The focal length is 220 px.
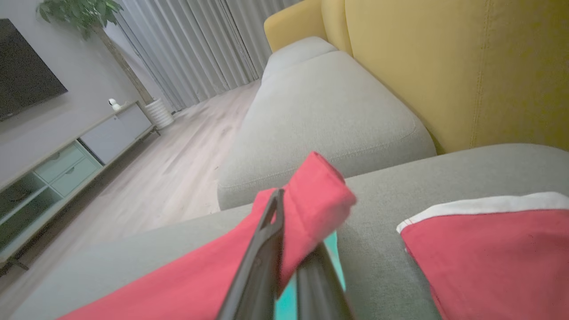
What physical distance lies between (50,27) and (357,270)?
353.5cm

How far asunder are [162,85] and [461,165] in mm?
4156

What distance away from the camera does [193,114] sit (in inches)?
119.76

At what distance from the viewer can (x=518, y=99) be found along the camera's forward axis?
34.4 cm

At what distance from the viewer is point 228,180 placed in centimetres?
57.7

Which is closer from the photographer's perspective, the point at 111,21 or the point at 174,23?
the point at 111,21

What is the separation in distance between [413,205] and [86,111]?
310.5 centimetres

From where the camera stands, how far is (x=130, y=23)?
2993 millimetres

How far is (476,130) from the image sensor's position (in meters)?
0.402

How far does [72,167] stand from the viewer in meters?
1.765

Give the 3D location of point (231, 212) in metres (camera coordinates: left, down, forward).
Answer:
(0.106, 0.070, 0.435)

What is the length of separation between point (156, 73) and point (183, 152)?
2.306 metres

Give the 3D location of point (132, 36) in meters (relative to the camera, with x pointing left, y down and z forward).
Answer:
(2.217, -2.063, 3.089)

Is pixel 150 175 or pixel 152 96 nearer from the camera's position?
pixel 150 175

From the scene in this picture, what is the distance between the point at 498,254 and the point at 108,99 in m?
3.418

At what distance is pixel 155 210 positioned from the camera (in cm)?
132.2

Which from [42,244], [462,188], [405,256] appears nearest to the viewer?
[405,256]

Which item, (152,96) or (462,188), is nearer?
(462,188)

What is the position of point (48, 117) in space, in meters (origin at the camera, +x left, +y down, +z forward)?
(2.178, -0.554, 1.910)

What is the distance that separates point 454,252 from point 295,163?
0.370 m

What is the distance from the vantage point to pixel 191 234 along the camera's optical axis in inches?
15.76

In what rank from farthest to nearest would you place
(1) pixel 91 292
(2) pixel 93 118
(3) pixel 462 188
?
1. (2) pixel 93 118
2. (1) pixel 91 292
3. (3) pixel 462 188

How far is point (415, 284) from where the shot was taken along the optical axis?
20.3 centimetres
